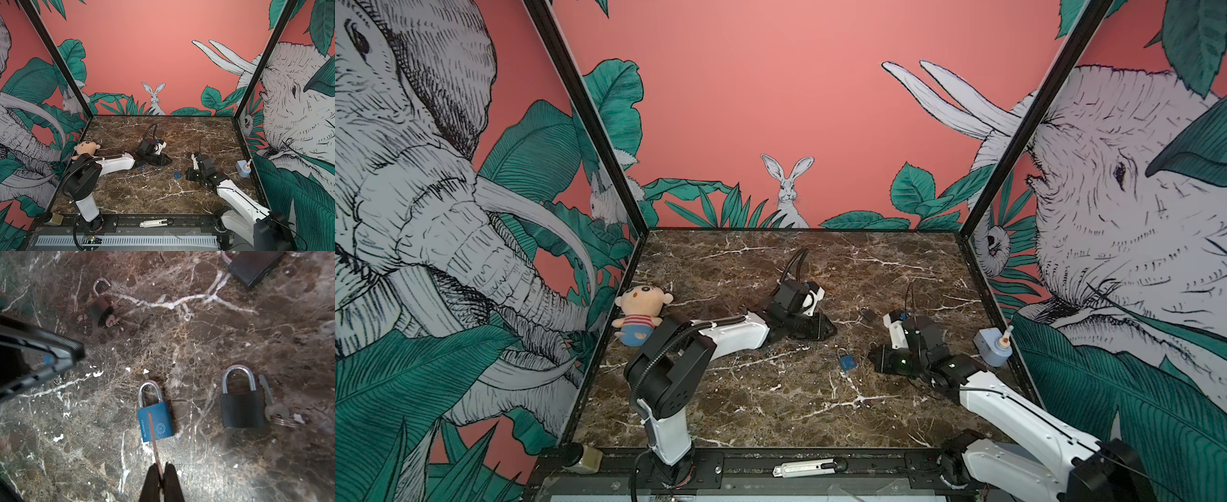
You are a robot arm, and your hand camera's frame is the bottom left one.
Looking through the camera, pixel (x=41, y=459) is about 27.9 centimetres away.
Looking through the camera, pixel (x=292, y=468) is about 12.6 centimetres away.
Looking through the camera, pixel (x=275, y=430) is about 13.4 centimetres away.
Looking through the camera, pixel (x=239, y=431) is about 14.5 centimetres away.
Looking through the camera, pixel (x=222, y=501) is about 14.5 centimetres away.
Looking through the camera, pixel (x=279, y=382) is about 13.6 centimetres away.
